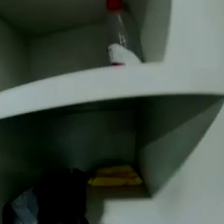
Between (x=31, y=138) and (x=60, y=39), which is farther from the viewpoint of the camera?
(x=60, y=39)

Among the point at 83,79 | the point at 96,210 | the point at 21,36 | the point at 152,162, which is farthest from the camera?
the point at 21,36

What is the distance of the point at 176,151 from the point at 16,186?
11.43 inches

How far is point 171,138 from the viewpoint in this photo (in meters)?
0.250

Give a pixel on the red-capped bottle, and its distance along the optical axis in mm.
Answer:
(119, 35), 386 mm

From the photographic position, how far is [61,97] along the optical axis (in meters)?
0.113

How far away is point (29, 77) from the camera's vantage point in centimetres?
42.1

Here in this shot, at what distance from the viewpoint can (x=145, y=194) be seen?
0.331m

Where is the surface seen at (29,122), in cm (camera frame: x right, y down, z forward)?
(-20.7, 1.8, 35.9)

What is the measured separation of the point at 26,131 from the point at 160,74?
1.070ft

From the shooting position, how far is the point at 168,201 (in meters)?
0.234

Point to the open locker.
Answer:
(82, 96)

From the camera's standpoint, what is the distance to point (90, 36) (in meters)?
0.446

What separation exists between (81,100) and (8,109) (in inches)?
2.42

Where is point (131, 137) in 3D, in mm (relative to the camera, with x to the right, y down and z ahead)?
(60, 74, 480)

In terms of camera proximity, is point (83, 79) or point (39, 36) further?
point (39, 36)

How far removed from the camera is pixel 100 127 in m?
0.475

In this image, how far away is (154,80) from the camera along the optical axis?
119 millimetres

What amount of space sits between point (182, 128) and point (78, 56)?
345 mm
